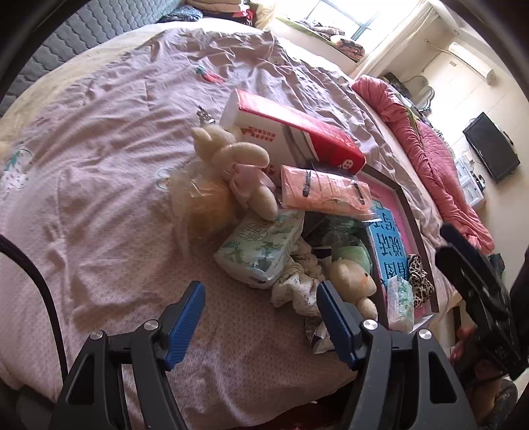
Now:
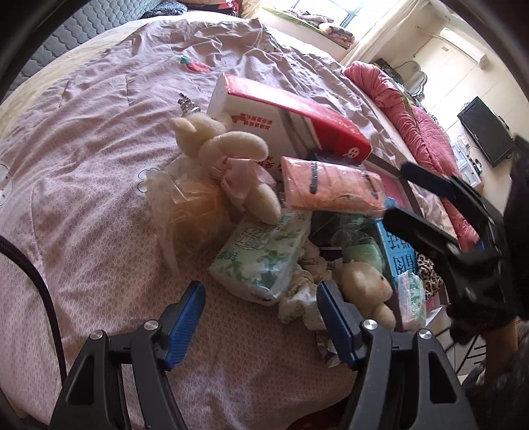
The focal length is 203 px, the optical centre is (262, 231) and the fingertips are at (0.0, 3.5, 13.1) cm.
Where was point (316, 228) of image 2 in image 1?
[309, 228]
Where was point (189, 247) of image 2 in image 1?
[200, 235]
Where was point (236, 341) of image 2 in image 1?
[233, 320]
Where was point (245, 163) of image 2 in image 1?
[250, 168]
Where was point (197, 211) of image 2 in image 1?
[209, 205]
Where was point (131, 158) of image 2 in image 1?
[151, 158]
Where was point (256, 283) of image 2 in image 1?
[253, 267]
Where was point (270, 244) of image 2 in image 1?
[267, 237]
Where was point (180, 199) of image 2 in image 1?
[196, 194]
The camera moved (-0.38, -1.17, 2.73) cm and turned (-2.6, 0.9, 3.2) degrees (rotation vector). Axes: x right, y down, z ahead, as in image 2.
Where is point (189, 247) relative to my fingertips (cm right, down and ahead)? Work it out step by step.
Same point in image 1: (200, 235)
Lens distortion: small
With the camera's turn undone = (200, 235) rotated by (2.6, -0.9, -3.2) degrees = (197, 229)
Disparity in y = 229 − 247 = -18 px
Pixels from centre = 229 − 231 = -2 px
Depth = (focal length × move down − pixels from centre × move ahead) ÷ disparity = (203 × (-1.17) − (-2) × 2.73) ÷ (-18) = (-237.51 − (-5.46)) ÷ (-18) = -232.05 ÷ (-18) = 12.9 cm
Right of the camera ≈ -4.9 cm
Down from the camera ≈ 1.1 cm
From the fingertips = (right, down, depth) − fingertips = (-4.9, 1.1, 12.9) − (0.0, 3.5, 13.1) = (-4.9, -2.4, -0.2) cm
Is that point where the fingertips would close? no
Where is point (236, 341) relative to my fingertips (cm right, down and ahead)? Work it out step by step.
Same point in image 1: (233, 320)
Lens distortion: too large to triangulate
Depth by eye ≈ 12.9 cm
Right of the camera ≈ -1.8 cm
Down from the camera ≈ 7.8 cm
From the fingertips = (right, down, depth) − fingertips = (-1.8, 7.8, 12.9) − (0.0, 3.5, 13.1) = (-1.8, 4.3, -0.2) cm
Is that point where the fingertips would close? no
